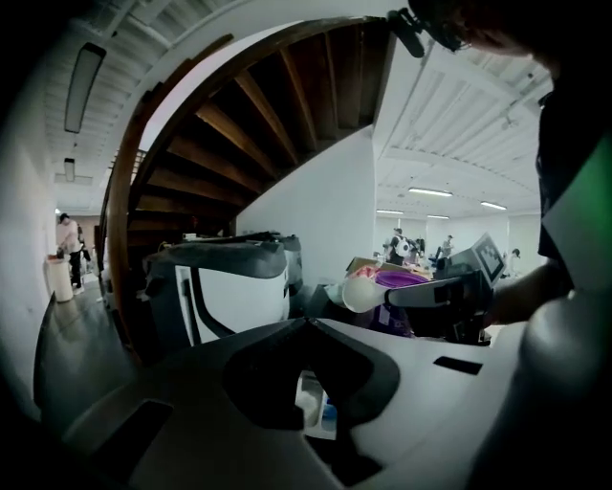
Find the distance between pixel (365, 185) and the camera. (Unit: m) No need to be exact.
1.5 m
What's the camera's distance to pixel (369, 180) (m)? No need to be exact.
1.5 m
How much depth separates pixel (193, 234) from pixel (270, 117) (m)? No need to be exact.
0.1 m
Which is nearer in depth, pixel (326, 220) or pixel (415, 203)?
pixel (326, 220)
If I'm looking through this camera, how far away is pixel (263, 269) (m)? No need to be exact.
0.5 m
